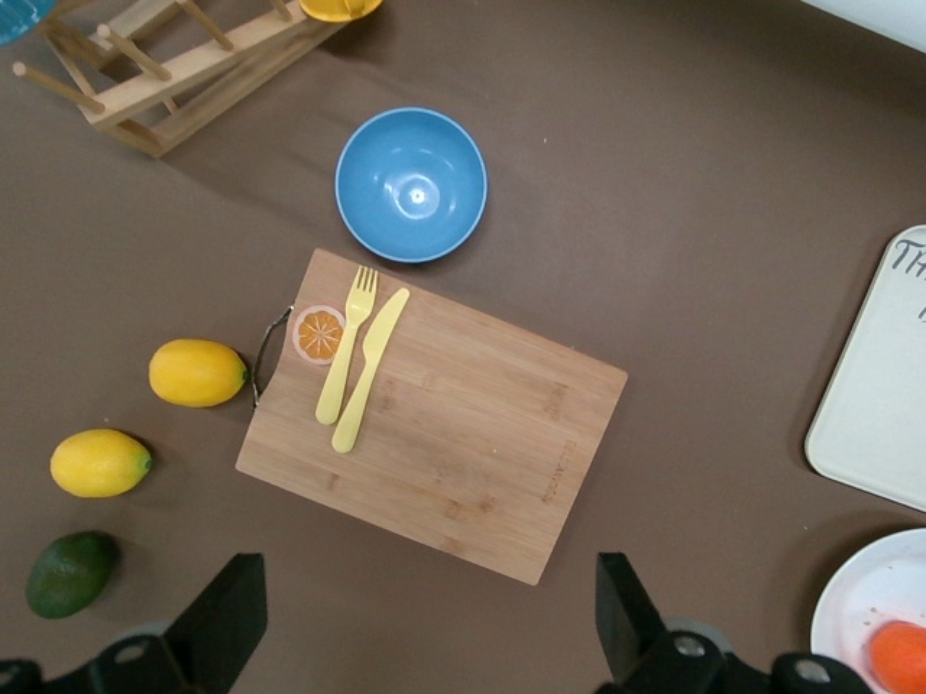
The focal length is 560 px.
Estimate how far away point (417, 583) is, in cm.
58.3
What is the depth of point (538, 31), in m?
0.532
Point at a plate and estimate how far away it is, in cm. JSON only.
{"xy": [876, 589], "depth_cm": 57.8}
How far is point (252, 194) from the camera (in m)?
0.547
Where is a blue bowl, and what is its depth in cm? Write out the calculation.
Position in the image: (410, 180)
Edges: (411, 107), (411, 262)
Span in the image = 262 - 107 = 155 px
True span ≈ 13.5 cm
Depth = focal length × true span / span in the image = 560 × 13.5 / 155 = 48.8 cm
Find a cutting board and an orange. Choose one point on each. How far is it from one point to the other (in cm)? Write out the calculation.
Cutting board: at (486, 418), depth ≈ 55.2 cm
Orange: at (320, 324), depth ≈ 54.3 cm
Difference in the image plane ≈ 18.6 cm
Depth difference = 55.2 - 54.3 = 0.9 cm
Straight-line distance = √(difference in the image plane² + depth difference²) = √(18.6² + 0.9²) = 18.6 cm
